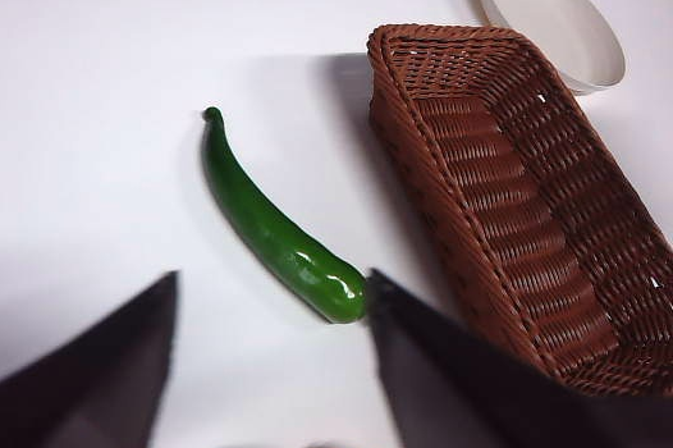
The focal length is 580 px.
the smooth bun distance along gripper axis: Not in this picture.
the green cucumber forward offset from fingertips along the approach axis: 18.2 cm.
